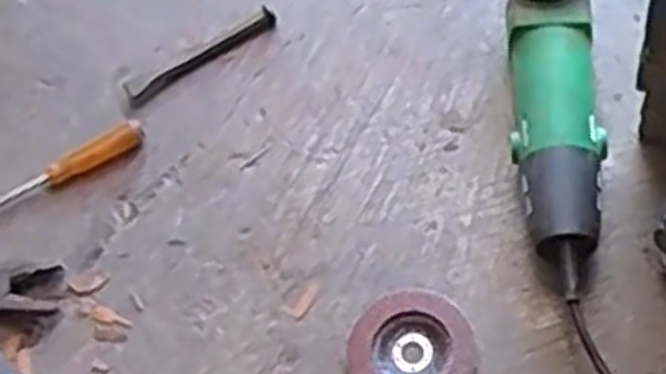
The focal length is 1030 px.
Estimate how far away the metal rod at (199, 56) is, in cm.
86.0
